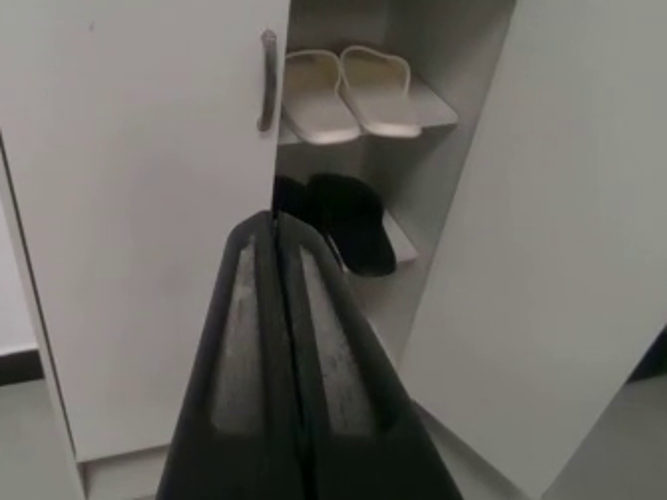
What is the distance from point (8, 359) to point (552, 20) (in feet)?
2.836

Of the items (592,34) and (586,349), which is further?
(586,349)

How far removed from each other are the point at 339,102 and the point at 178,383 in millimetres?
357

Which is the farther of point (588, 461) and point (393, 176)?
point (588, 461)

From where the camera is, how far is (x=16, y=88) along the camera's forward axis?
0.441 metres

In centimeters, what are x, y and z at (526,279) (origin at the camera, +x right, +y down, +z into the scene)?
(19.5, 3.1, 72.2)

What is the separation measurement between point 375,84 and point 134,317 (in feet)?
1.177

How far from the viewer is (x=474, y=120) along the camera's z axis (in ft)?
2.346

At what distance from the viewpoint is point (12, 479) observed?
2.916 feet

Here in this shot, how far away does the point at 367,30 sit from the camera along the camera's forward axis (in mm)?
856

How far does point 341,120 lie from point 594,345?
336mm

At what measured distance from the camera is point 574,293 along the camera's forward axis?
0.692m

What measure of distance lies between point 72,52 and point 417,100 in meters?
0.422

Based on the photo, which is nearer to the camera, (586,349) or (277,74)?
(277,74)

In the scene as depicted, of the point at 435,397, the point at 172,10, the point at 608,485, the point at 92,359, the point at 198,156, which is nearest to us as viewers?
the point at 172,10

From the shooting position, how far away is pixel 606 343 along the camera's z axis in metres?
0.691

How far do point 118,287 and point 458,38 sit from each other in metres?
0.435

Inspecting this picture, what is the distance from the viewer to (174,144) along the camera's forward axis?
1.743 ft

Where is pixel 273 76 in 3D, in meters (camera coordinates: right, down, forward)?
(-0.049, -0.138, 0.524)

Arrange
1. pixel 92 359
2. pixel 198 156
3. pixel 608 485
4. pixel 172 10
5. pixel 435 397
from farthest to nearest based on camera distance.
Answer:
pixel 608 485, pixel 435 397, pixel 92 359, pixel 198 156, pixel 172 10

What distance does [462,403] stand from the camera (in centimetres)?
87.0

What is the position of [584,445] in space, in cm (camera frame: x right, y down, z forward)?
(39.4, 31.4, 112.5)

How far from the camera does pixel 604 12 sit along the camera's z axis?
56.4 centimetres
